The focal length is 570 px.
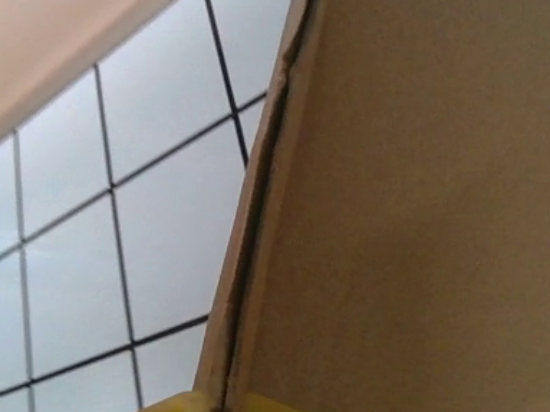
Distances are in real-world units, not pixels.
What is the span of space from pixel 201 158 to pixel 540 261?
0.18 m

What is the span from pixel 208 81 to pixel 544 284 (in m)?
0.21

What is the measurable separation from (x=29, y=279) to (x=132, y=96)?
0.15 m

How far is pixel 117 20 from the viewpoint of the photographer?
38.5 cm

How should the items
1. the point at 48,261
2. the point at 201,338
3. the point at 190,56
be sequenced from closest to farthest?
the point at 201,338, the point at 190,56, the point at 48,261

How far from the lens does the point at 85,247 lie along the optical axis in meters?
0.35

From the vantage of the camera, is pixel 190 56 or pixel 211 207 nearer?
pixel 211 207

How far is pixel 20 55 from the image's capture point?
1.353 ft

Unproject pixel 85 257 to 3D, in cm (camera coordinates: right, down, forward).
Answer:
(-12.1, 3.3, 35.1)

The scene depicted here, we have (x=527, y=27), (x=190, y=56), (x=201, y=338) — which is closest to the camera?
(x=527, y=27)

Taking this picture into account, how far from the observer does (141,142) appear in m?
0.34

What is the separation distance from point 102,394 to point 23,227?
0.15 metres

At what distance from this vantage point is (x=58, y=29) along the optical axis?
1.305 feet

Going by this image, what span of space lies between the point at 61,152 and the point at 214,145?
0.14m

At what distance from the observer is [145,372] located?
0.993 feet

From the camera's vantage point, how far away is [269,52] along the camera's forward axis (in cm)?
30.2

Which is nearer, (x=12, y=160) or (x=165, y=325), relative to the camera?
(x=165, y=325)

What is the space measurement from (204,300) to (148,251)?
52 mm

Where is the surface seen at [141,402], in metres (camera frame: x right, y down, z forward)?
(-0.072, 0.107, 0.299)

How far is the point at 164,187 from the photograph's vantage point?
325mm

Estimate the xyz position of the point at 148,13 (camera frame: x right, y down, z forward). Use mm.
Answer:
(-83, -126, 366)

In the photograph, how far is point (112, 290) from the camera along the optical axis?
1.086ft

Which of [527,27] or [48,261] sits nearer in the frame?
[527,27]
